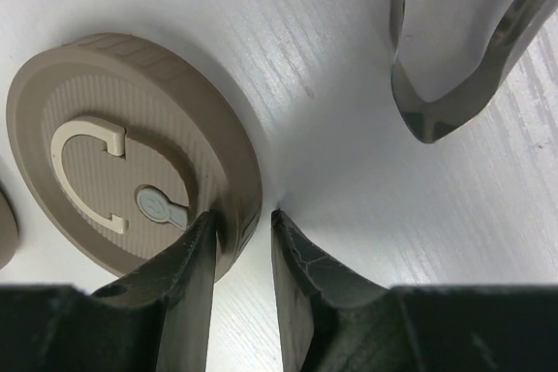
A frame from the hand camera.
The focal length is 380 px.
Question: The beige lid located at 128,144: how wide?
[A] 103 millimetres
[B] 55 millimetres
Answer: [A]

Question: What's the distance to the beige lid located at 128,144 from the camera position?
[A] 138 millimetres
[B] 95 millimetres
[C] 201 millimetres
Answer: [A]

